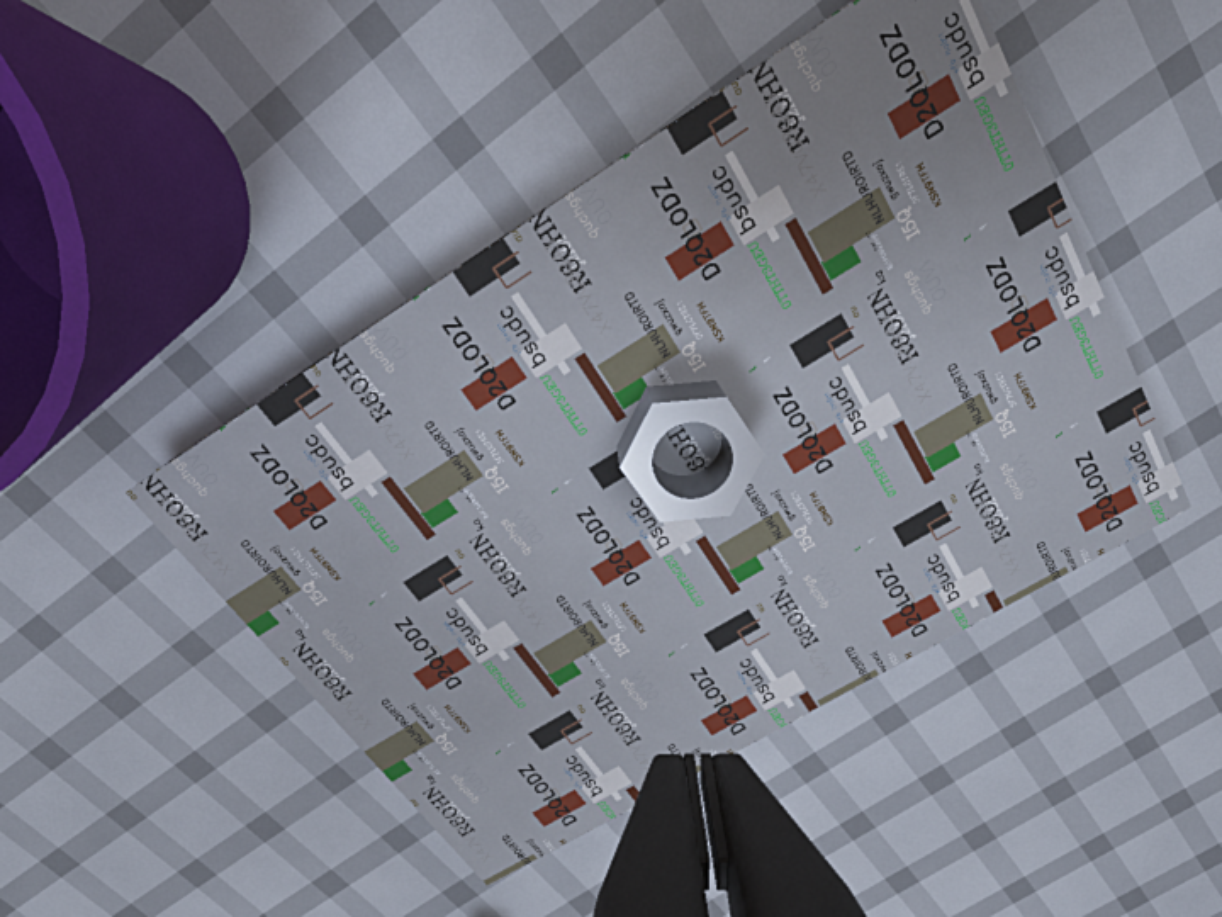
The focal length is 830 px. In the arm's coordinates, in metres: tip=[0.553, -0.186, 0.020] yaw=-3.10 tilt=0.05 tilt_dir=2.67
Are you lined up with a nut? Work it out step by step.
Nut: at (700, 486)
Spot straight below the gripper: (641, 496)
Error right in the picture ≈ 0.012 m
Error up in the picture ≈ 0.005 m
Picture right, in the arm's axes = (cos(yaw), sin(yaw)) = (cos(-3.10), sin(-3.10)) = (-0.999, -0.042)
Picture up, in the arm's axes = (-sin(yaw), cos(yaw)) = (0.042, -0.999)
Move = error right × picture right + error up × picture up = 0.012 × (-0.999, -0.042) + 0.005 × (0.042, -0.999) = (-0.012, -0.005) m
Target = tip + move = (0.553, -0.186) + (-0.012, -0.005) = (0.541, -0.191) m
Length of the move = √((-0.012)² + (-0.005)²) = 0.013 m
Lined up (within 0.02 m)? 0.013 < 0.02, so yes
